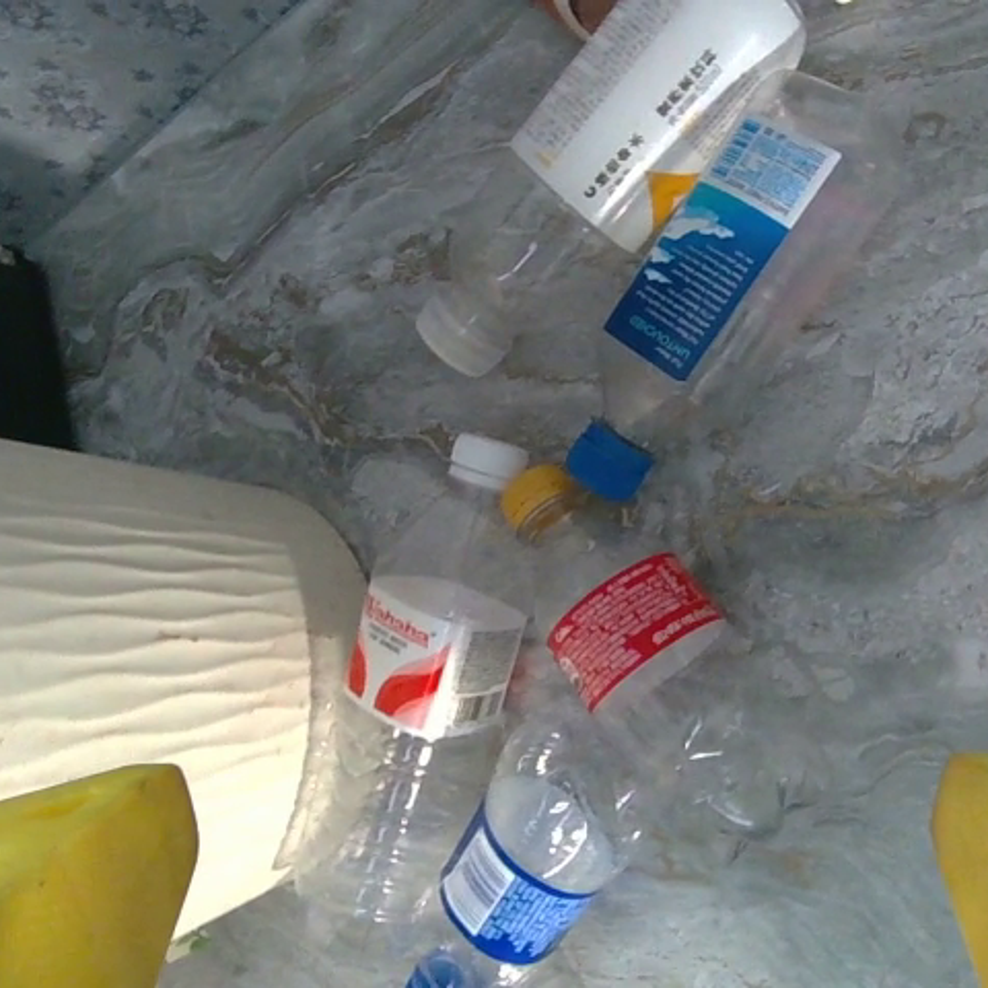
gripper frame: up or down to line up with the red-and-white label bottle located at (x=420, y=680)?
down
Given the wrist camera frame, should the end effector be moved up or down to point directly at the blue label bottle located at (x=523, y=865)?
down
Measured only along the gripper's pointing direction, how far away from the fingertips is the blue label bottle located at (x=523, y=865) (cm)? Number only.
14.1
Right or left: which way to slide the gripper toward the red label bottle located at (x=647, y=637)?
right
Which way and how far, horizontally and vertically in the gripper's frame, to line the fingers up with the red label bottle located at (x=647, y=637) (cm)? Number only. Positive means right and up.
[3.0, -8.9]
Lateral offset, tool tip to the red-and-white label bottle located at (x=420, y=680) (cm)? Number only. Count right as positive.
-5.4
